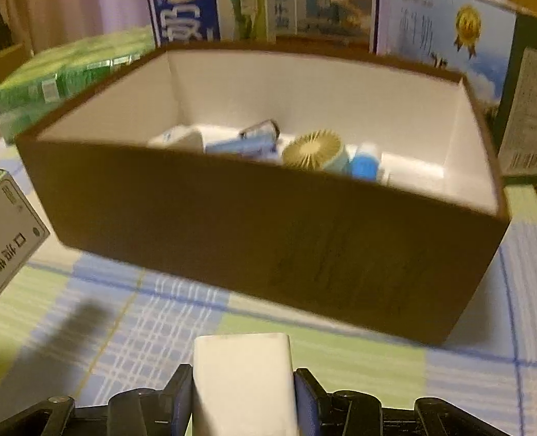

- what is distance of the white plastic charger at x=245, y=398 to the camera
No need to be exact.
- Around 12 centimeters.
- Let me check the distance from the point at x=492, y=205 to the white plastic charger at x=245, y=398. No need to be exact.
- Around 17 centimeters.
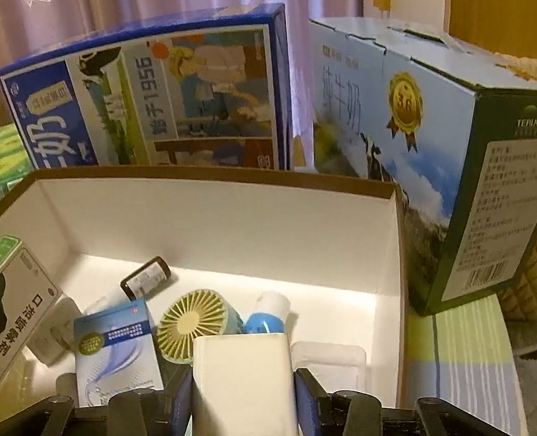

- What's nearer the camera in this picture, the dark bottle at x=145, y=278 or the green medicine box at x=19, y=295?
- The green medicine box.
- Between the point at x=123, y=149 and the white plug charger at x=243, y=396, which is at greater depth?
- The point at x=123, y=149.
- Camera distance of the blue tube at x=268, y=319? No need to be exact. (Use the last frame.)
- Around 29 centimeters.
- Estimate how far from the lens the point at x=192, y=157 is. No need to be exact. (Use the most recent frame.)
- Around 35 centimeters.
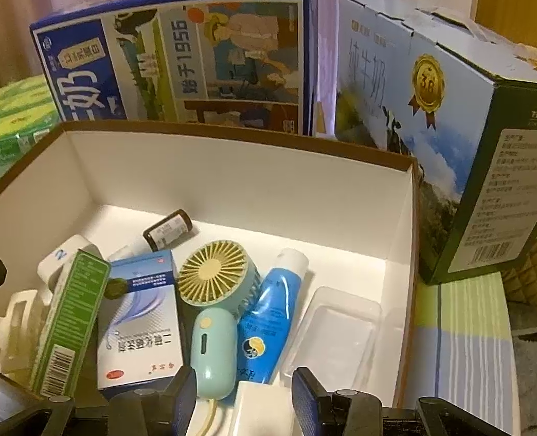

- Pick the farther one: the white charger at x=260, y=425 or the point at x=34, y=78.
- The point at x=34, y=78.
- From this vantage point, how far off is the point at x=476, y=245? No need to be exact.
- Around 30 centimeters.
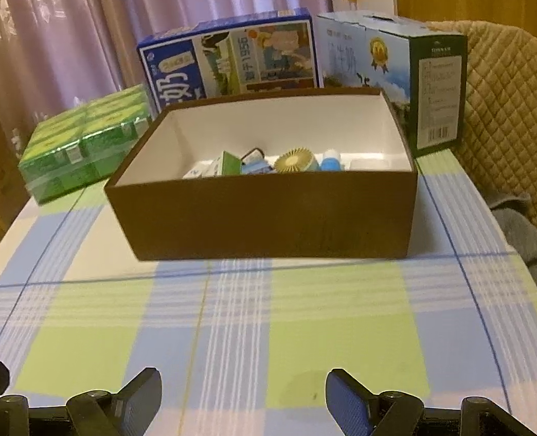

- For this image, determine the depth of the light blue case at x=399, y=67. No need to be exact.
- Around 52 centimeters.
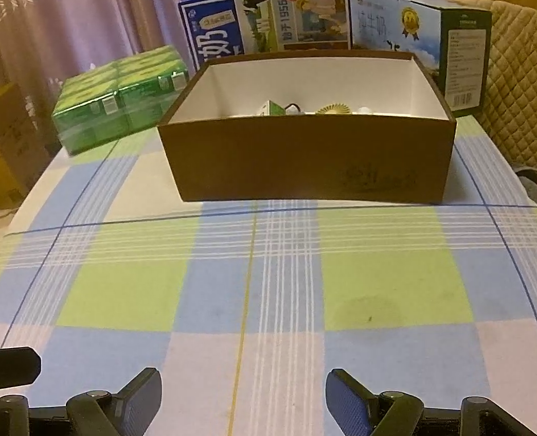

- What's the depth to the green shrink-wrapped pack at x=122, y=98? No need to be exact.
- Around 64 centimeters.
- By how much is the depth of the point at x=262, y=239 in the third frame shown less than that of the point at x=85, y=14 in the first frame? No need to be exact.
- 100 centimeters.
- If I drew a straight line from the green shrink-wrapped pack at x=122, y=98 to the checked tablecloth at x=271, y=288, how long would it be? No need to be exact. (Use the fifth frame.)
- Around 47 centimeters.
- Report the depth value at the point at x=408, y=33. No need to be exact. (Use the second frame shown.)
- Around 32 centimeters.
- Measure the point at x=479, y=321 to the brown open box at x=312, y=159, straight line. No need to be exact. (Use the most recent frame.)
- Around 25 centimeters.
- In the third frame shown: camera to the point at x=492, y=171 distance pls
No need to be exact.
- Around 25 centimeters.
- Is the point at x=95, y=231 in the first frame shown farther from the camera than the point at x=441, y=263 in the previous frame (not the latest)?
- No.
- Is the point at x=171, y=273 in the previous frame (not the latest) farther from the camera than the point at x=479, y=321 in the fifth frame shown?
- Yes.
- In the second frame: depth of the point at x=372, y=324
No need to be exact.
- Around 31 centimeters.
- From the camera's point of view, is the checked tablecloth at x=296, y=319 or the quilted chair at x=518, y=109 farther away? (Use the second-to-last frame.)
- The quilted chair.
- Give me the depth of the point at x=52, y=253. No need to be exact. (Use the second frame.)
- Around 37 centimeters.
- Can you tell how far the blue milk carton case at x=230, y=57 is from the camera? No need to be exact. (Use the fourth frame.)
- Around 58 centimeters.
